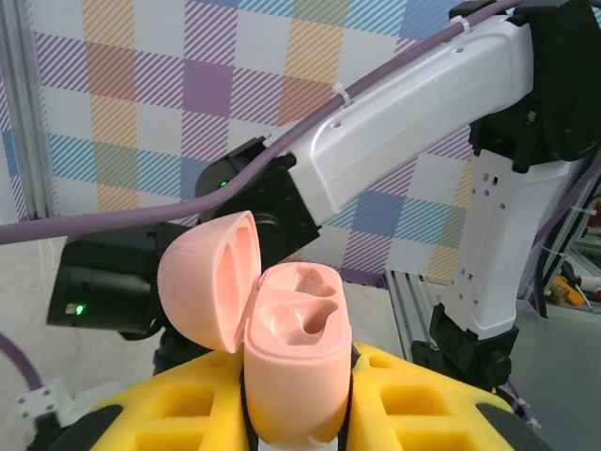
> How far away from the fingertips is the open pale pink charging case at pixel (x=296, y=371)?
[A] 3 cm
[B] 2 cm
[A] 3 cm
